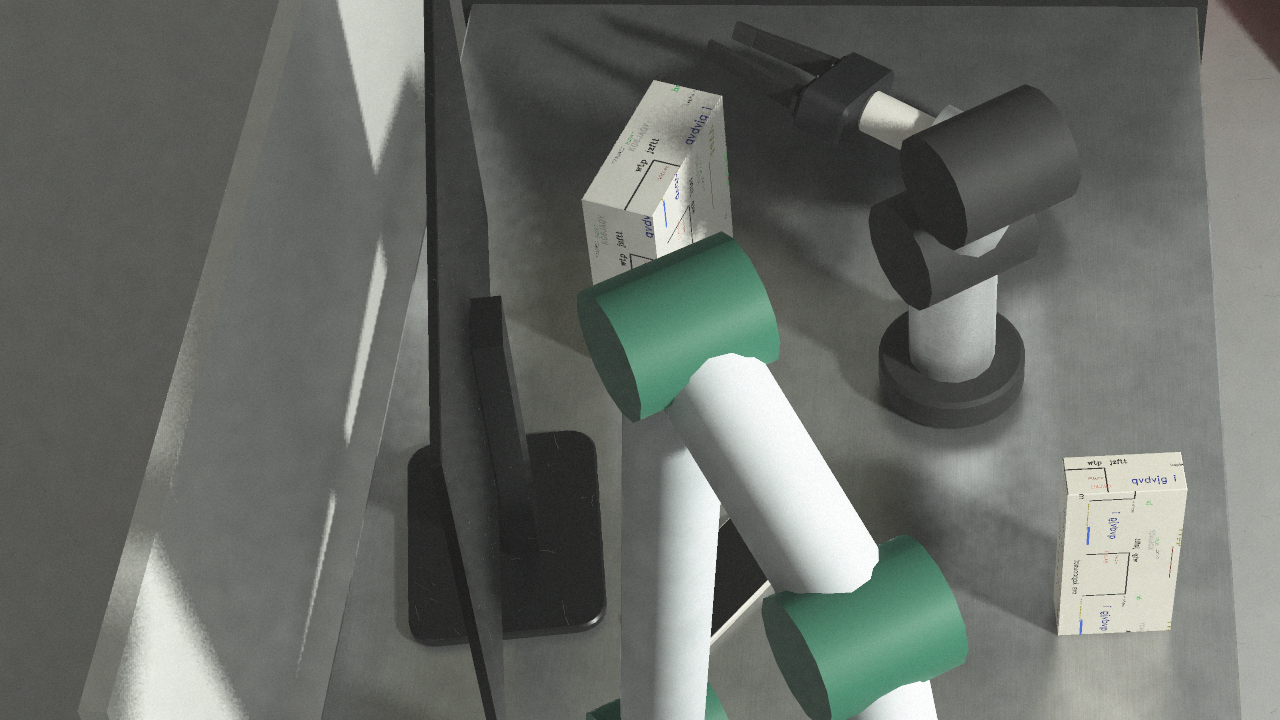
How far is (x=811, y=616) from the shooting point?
1406 mm

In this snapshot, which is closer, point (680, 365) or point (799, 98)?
point (680, 365)

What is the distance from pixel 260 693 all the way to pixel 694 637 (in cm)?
53.0

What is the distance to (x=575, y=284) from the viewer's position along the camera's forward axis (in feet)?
8.166

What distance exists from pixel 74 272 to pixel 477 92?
0.958 m

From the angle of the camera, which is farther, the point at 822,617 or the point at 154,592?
the point at 154,592

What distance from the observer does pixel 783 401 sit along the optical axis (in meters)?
1.435

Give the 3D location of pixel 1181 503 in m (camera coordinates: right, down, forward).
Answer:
(0.423, 0.112, 2.046)

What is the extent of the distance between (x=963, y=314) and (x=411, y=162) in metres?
0.665

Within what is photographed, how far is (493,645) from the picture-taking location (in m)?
2.007

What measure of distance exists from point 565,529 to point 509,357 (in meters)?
0.219

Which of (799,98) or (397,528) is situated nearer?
(397,528)

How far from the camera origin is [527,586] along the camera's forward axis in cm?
224.4

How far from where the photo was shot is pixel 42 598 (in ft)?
10.091

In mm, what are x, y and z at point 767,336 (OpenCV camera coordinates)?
(70, -13, 1427)

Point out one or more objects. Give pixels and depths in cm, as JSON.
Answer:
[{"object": "box", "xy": [1118, 542], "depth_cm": 208.3}]

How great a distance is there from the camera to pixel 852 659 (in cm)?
140.2

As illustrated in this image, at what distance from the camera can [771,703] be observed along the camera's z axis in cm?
215.7
